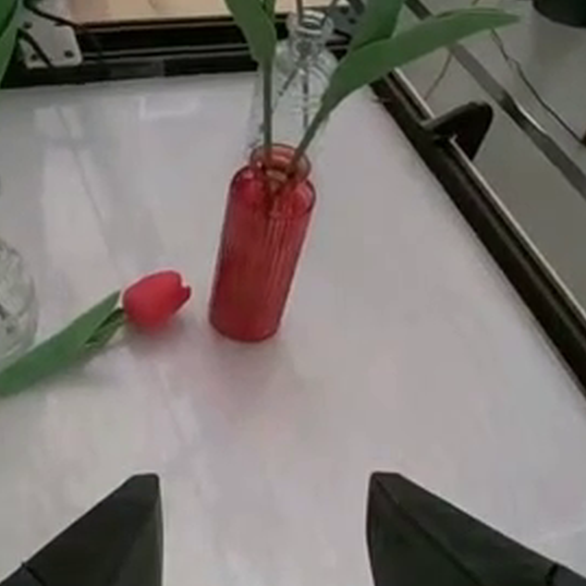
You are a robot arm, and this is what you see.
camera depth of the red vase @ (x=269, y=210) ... 40.6 centimeters
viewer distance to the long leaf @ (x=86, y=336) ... 45.6 centimeters
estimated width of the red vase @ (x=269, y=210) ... 4.8 centimeters
